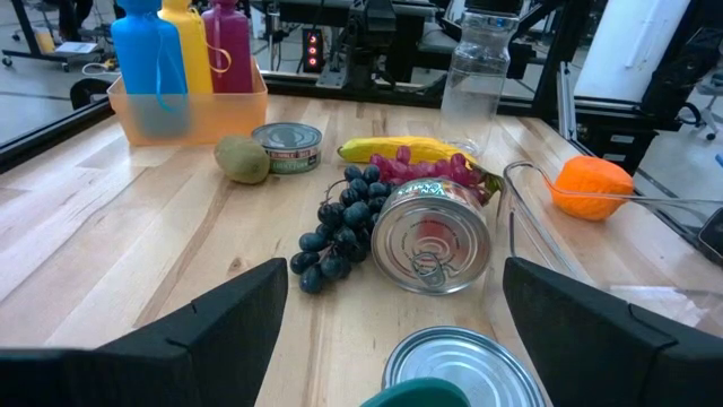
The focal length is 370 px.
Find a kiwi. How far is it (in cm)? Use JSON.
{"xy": [240, 153], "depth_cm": 38.6}
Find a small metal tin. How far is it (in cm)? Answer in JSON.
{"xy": [450, 354], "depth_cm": 20.4}
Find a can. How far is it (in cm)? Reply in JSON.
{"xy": [430, 236], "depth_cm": 24.8}
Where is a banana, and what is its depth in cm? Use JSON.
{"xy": [430, 150], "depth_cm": 45.5}
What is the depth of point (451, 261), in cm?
25.2
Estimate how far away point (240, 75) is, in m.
0.487
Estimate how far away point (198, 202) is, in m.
0.367
